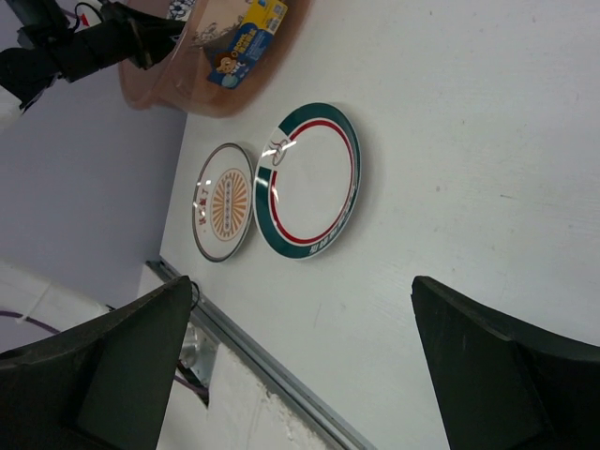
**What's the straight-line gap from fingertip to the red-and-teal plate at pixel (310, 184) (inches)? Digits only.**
13.5

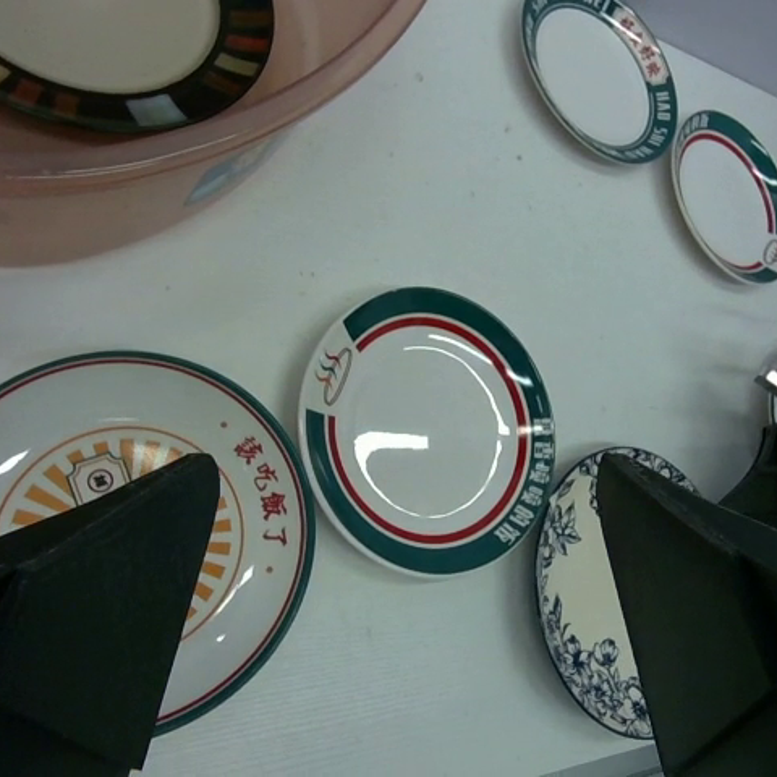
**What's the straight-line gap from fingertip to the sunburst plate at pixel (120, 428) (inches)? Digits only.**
10.2

